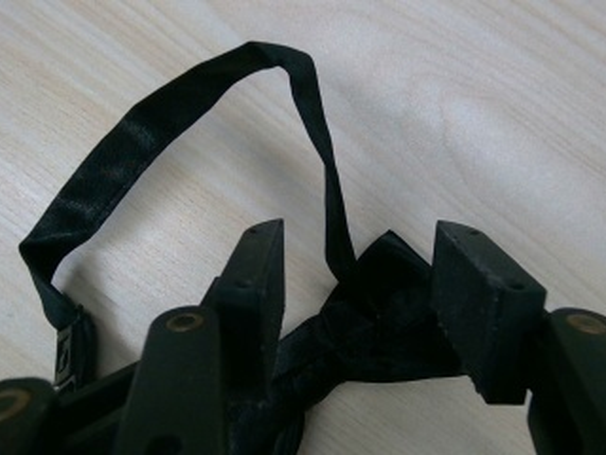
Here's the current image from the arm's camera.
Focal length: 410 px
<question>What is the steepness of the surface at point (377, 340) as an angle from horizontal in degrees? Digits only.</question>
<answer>3</answer>
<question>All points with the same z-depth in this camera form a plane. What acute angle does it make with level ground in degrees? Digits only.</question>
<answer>3</answer>
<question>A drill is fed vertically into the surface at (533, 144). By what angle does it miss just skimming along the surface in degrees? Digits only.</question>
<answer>90</answer>
